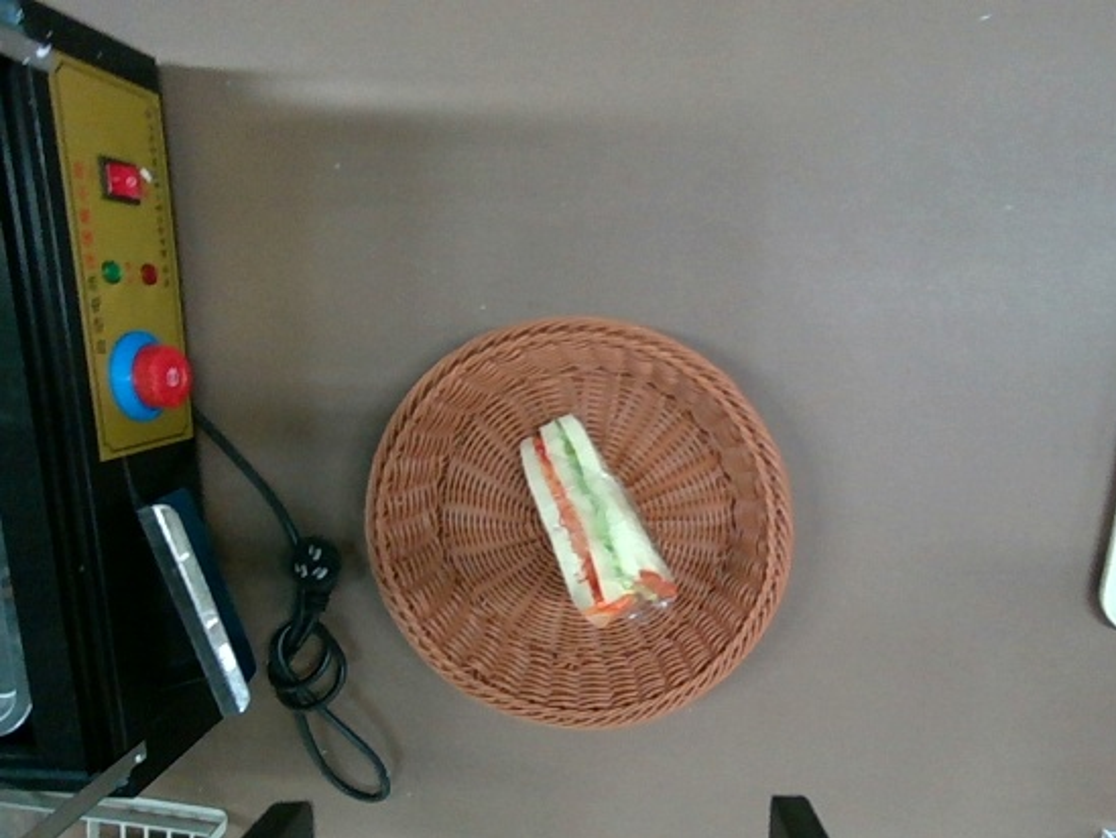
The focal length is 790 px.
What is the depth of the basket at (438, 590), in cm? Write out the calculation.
Actual size ≈ 29.3 cm
Edges: (366, 522), (791, 522)
Apparent size = 791 - 366 = 425 px
Depth = focal length · actual size / apparent size = 790 · 29.3 / 425 = 54.5 cm
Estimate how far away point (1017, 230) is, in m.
0.537
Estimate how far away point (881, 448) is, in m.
0.575
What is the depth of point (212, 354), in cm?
57.4
